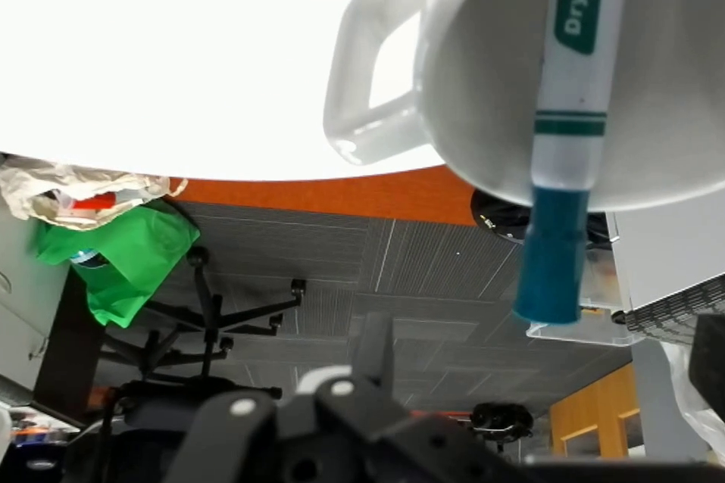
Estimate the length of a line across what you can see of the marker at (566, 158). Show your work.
Physical span ≈ 1.6 cm
Edge pixels: (532, 154), (600, 163)
Span in the image = √((600 - 532)² + (163 - 154)²) = 69 px
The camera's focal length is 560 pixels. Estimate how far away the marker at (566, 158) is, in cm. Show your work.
Distance from the camera = focal length × physical span / span in the image = 560 × 1.6 / 69 = 13.0 cm
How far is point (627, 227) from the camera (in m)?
1.081
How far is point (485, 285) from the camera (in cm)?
233.8
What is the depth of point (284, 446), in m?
0.111
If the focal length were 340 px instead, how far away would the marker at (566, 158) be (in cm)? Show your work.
Distance from the camera = focal length × physical span / span in the image = 340 × 1.6 / 69 = 7.9 cm
